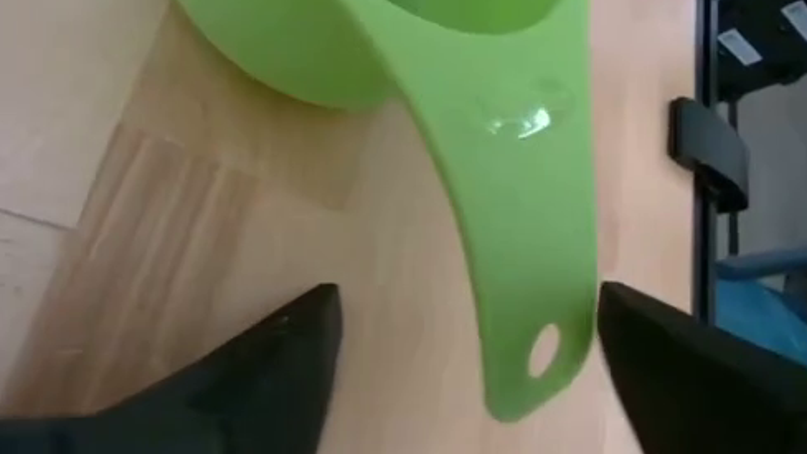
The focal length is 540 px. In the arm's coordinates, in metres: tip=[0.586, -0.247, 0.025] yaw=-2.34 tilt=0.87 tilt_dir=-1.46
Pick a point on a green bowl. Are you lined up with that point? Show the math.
Green bowl: pixel (367, 9)
Going straight down, the gripper lands at: (466, 311)
Offset right in the picture ≈ -0.042 m
Offset up in the picture ≈ 0.036 m
Picture right, in the arm's axes = (cos(yaw), sin(yaw)) = (cos(-2.34), sin(-2.34)) = (-0.696, -0.718)
Picture up, in the arm's axes = (-sin(yaw), cos(yaw)) = (0.718, -0.696)
Move = offset right * picture right + offset up * picture up = -0.042 * (-0.696, -0.718) + 0.036 * (0.718, -0.696) = (0.055, 0.005) m
Goal = tip + move = (0.586, -0.247) + (0.055, 0.005) = (0.641, -0.242) m
Distance to move = sqrt(0.055^2 + 0.005^2) = 0.055 m
Lined up (within 0.02 m)? 0.055 >= 0.02, so no
